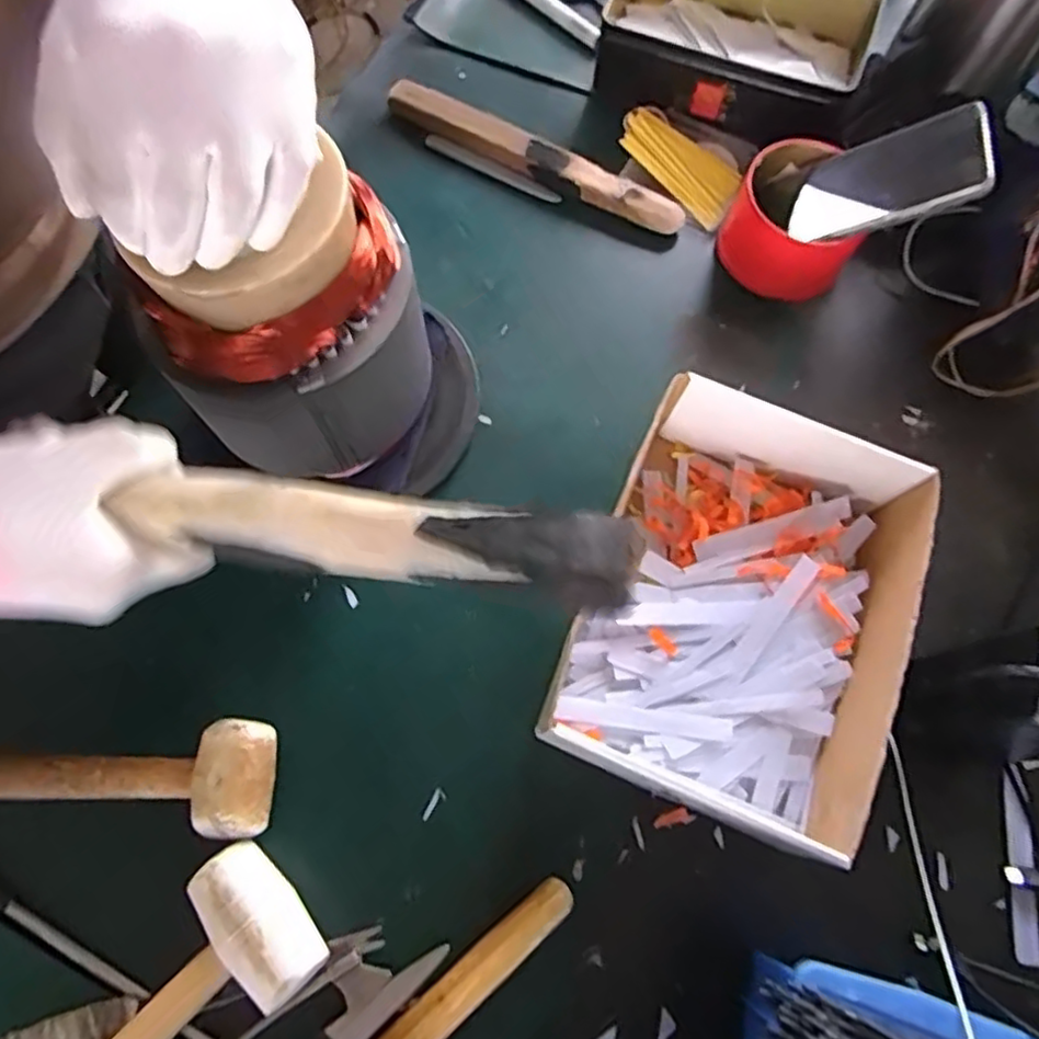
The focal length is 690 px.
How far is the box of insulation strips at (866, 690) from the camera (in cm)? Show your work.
Endpoints: (832, 426), (688, 809)
Real size ~ 25.6 cm
Size in the image = sqrt((832 - 688)**2 + (809 - 426)**2) = 409 px
Depth = focal length * real size / size in the image = 690 * 25.6 / 409 = 43.2 cm
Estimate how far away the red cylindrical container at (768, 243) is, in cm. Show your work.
Endpoints: (789, 138), (789, 302)
Real size ~ 12.8 cm
Size in the image = 302 - 138 = 164 px
Depth = focal length * real size / size in the image = 690 * 12.8 / 164 = 53.9 cm
